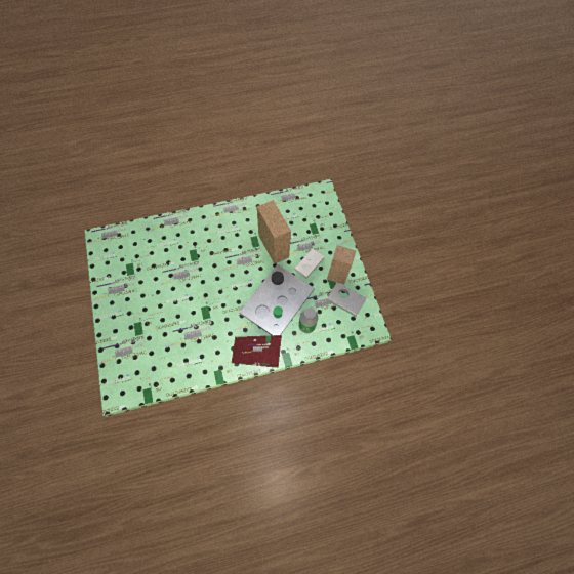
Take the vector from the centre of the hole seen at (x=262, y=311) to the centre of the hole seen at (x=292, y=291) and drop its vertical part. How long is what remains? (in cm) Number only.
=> 10.6
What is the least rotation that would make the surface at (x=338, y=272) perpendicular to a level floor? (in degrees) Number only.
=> 0
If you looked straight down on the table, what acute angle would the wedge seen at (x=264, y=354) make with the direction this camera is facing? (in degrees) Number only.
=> 89
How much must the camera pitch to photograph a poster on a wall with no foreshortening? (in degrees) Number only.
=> 67
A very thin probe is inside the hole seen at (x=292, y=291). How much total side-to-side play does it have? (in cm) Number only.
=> 2.4
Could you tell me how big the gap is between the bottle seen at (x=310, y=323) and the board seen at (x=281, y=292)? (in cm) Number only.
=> 2.0
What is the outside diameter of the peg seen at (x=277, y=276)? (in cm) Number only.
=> 3.7
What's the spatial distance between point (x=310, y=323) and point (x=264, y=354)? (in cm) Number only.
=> 14.4
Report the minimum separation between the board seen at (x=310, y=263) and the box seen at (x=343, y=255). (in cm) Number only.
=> 3.1
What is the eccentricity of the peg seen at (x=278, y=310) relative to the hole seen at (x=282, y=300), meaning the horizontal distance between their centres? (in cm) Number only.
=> 4.2
